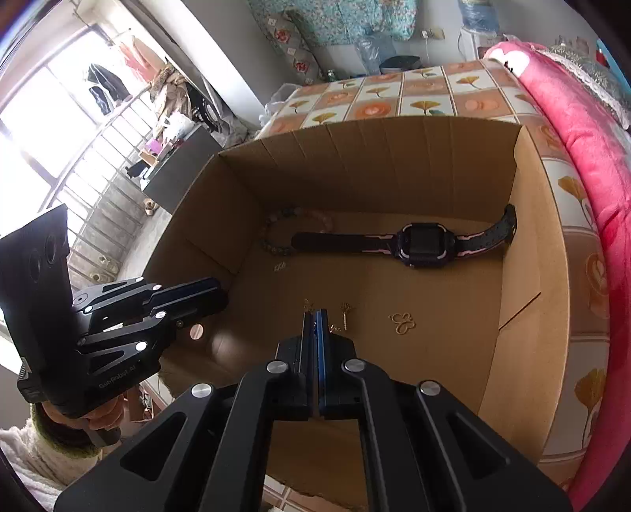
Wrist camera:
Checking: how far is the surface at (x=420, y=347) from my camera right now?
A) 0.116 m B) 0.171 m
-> B
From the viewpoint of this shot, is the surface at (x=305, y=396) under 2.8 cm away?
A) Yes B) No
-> B
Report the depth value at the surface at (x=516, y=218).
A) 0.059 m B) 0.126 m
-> B
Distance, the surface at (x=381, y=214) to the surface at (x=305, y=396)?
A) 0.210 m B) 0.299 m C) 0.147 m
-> A
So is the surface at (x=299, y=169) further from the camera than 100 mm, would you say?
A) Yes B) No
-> A
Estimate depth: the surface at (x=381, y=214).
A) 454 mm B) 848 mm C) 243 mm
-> C
